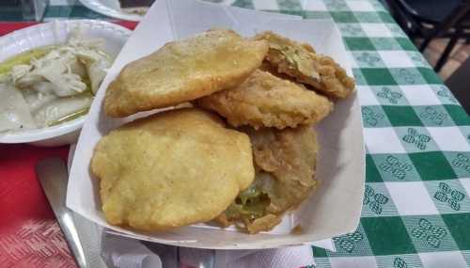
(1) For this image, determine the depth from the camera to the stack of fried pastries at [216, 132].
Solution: 409 mm.
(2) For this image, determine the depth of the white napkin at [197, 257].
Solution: 404 mm.
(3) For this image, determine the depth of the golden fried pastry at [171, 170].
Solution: 383 mm.
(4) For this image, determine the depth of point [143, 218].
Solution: 370 mm.
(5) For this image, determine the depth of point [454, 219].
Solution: 479 mm.
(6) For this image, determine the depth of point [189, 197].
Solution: 376 mm.
